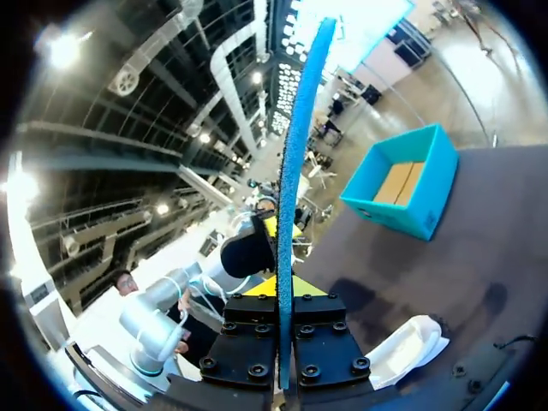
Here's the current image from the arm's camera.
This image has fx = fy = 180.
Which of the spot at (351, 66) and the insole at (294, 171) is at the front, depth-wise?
insole at (294, 171)
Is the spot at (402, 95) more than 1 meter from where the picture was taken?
Yes.
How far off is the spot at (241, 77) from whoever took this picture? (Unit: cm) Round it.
511
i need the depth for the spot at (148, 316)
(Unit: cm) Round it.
29
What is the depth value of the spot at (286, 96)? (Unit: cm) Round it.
642
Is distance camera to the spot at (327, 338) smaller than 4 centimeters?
No.
